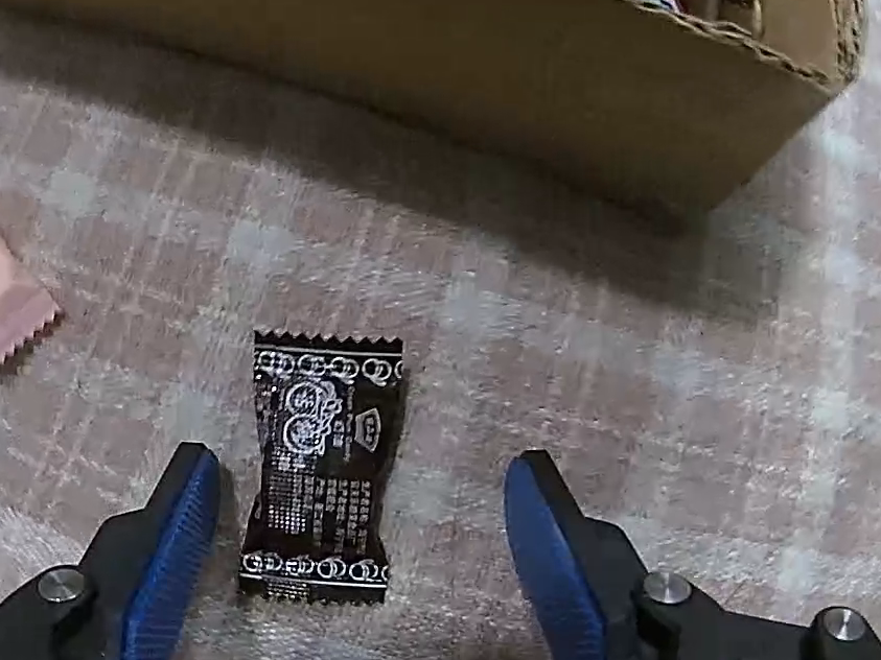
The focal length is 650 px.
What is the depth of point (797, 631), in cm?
6.4
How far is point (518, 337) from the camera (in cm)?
13.1
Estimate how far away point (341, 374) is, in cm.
12.1
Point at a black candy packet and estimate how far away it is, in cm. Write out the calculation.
Pixel: (322, 463)
Edges: (260, 464), (389, 472)
Size in the image = √((389 − 260)² + (472 − 464)²) = 129 px
Actual size ≈ 2.4 cm
Depth = focal length × actual size ÷ size in the image = 650 × 2.4 ÷ 129 = 12.1 cm
